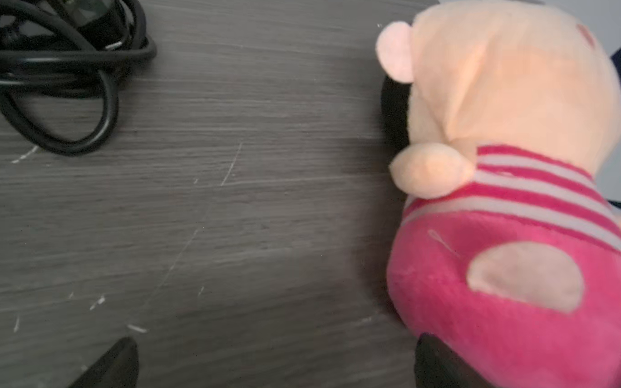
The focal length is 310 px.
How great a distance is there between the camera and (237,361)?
0.122m

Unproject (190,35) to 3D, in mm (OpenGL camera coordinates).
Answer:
(-79, 97, -187)

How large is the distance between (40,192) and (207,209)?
7.0cm

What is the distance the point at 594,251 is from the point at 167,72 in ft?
0.664

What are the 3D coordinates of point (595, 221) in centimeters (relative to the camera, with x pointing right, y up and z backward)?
(9.8, -0.8, -11.6)

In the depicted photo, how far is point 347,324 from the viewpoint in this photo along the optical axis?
143 mm

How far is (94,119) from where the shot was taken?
0.464 feet

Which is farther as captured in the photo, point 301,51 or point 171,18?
point 301,51

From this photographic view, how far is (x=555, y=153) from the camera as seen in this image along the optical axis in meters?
0.132

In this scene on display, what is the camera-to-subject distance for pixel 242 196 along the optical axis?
15.1cm

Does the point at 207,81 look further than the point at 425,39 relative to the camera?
Yes

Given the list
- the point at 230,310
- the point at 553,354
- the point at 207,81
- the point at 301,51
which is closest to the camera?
the point at 553,354

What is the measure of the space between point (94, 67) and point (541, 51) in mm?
195

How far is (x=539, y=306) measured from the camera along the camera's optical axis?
0.105m

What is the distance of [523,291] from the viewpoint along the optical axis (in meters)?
0.106

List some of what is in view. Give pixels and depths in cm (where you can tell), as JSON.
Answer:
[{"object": "plush doll", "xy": [522, 184], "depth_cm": 12.2}, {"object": "coiled cord", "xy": [19, 42]}]

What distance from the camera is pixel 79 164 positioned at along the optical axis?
131 mm

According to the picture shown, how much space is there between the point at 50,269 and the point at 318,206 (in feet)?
0.391
